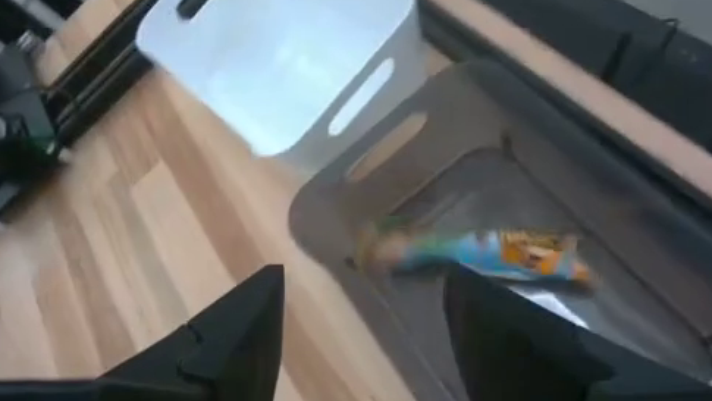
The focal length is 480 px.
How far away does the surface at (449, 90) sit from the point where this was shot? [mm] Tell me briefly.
Roughly 264 mm.

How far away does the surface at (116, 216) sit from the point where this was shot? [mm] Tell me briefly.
Roughly 416 mm.

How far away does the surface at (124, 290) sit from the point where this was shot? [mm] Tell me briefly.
Roughly 385 mm.

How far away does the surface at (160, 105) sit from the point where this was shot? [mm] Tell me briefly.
Roughly 445 mm.

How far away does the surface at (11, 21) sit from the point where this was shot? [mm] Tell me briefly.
Roughly 755 mm.

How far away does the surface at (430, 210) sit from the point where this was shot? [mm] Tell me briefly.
Roughly 315 mm.

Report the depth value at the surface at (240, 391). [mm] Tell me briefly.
Approximately 67 mm.

